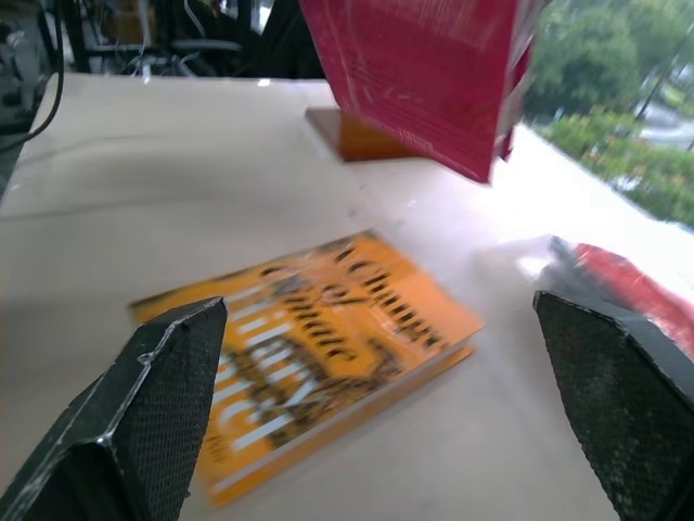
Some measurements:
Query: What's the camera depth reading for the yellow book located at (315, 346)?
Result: ~0.267 meters.
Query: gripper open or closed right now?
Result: Open.
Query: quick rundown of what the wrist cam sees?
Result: A white tabletop with an orange book lying on it and a dark red, box-like item at the top of the view. There's a shiny red item partly hidden on the right, and greenery shows in the upper right. Dark equipment and cables are in the background at the upper left.
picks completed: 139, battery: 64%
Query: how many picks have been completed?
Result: 139 picks
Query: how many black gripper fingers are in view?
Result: Two are in view.
